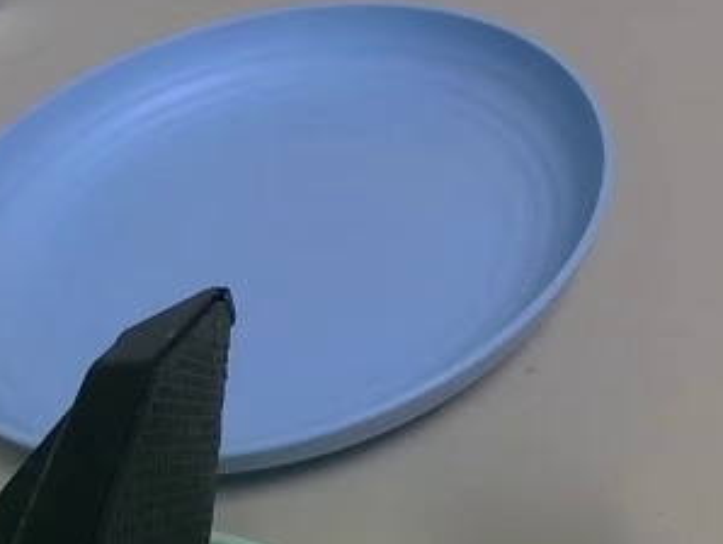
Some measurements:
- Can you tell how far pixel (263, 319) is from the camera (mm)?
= 261
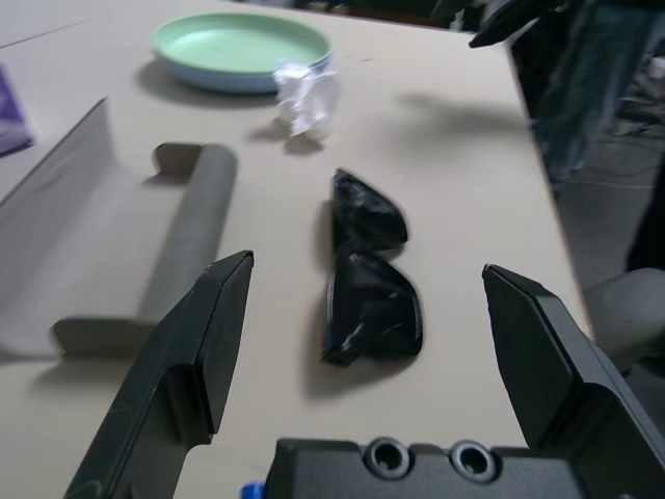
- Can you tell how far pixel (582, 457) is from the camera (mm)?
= 81
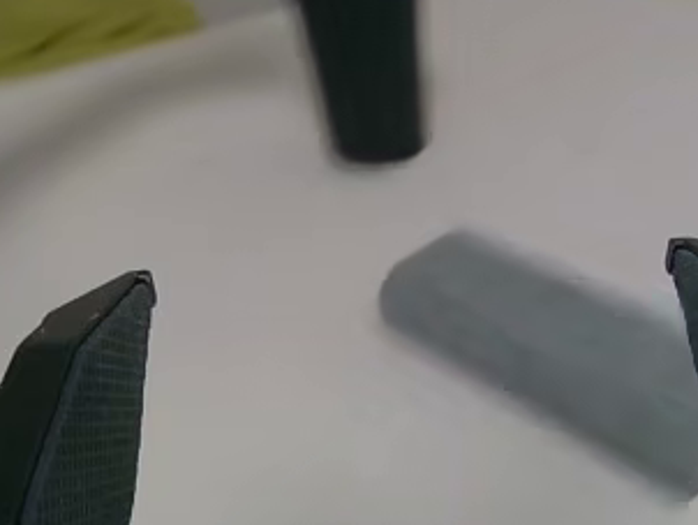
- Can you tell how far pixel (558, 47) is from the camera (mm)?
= 654
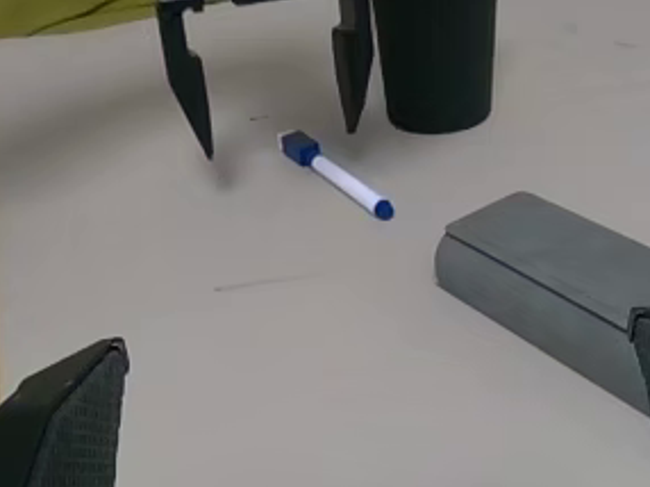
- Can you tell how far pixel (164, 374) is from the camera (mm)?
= 354
